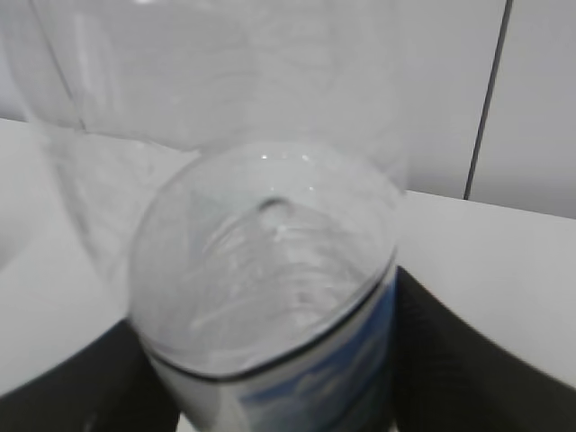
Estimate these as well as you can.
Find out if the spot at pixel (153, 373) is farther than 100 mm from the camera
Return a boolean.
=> false
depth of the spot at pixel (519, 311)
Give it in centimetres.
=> 27.6
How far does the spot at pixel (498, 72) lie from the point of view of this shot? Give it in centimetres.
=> 29.2
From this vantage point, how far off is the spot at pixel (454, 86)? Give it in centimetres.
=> 31.0
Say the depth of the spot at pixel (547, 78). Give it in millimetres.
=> 286
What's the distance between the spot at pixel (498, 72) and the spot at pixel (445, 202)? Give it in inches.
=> 4.2
